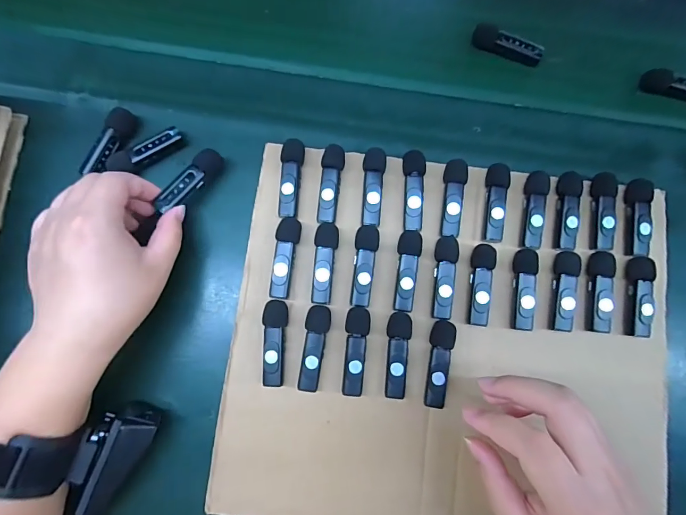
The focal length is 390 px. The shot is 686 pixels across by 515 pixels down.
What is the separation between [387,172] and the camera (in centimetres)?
32.8

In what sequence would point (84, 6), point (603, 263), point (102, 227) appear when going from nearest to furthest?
point (102, 227) → point (603, 263) → point (84, 6)

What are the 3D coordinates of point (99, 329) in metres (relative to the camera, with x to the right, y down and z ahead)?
(-0.152, 0.045, 0.242)

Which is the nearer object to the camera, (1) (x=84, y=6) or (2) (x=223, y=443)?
(2) (x=223, y=443)

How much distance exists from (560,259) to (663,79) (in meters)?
0.208

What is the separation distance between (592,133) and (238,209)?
32.5 cm

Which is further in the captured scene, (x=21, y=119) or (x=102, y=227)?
(x=21, y=119)

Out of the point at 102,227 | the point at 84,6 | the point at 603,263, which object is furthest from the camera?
the point at 84,6

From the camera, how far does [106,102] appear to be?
0.335 meters

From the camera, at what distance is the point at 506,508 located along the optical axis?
8.97 inches

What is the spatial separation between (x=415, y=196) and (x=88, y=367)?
25.9 cm

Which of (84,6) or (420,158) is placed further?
(84,6)

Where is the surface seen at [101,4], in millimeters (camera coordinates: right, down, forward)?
(-555, -581, 888)

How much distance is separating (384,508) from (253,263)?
0.215 m

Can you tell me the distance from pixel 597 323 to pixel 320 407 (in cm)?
23.0

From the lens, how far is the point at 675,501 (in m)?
0.299

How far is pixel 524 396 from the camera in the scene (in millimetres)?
225

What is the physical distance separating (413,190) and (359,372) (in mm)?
152

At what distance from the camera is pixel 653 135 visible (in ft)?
1.132

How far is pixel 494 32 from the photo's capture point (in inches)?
13.85

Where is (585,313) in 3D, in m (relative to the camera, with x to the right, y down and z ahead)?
(0.198, 0.046, 0.315)

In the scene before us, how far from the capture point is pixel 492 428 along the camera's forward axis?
223 millimetres

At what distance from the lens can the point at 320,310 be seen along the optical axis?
304mm
